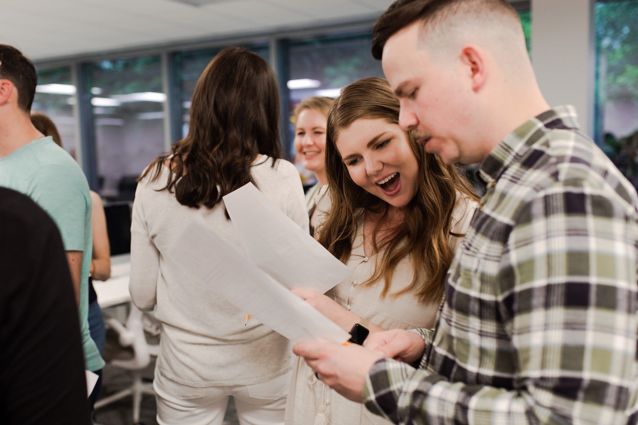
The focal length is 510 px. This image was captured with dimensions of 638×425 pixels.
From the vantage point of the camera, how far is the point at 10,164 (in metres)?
1.48

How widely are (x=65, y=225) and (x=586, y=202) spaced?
4.33ft

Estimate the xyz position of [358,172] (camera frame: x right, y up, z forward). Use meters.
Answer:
(0.09, 0.10, 1.22)

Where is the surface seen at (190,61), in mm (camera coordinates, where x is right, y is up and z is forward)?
(-1806, 2134, 7180)

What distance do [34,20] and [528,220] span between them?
6.55 metres

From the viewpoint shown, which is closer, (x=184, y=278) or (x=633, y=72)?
(x=184, y=278)

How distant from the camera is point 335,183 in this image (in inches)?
54.0

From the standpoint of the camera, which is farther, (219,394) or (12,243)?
(219,394)

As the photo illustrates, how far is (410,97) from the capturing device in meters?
0.77

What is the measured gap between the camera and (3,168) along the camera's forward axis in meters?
1.48

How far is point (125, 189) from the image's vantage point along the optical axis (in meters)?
7.98

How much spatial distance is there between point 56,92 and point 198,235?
347 inches

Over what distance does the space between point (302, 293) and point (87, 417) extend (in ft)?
1.78

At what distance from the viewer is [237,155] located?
4.75 ft

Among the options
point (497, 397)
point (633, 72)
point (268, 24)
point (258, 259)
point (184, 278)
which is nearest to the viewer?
point (497, 397)

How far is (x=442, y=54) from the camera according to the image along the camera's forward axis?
0.72 metres

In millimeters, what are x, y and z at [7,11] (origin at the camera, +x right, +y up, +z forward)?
(-3263, 2105, 5328)

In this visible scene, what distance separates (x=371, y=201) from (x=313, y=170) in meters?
1.31

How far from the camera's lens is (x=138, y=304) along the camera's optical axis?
1.56 m

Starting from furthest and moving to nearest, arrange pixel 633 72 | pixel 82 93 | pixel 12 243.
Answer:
1. pixel 82 93
2. pixel 633 72
3. pixel 12 243

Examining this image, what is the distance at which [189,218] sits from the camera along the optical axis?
141 cm

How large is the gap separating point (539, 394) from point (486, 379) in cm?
9

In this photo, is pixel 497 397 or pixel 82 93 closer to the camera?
pixel 497 397
